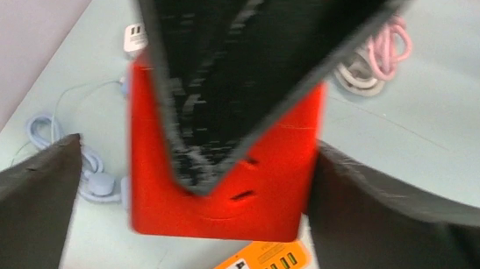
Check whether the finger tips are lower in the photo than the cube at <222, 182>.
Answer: No.
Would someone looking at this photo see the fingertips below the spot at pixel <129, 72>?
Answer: Yes.
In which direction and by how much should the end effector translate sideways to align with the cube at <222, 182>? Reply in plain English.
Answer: 1.1 centimeters right to line up with the cube at <222, 182>.
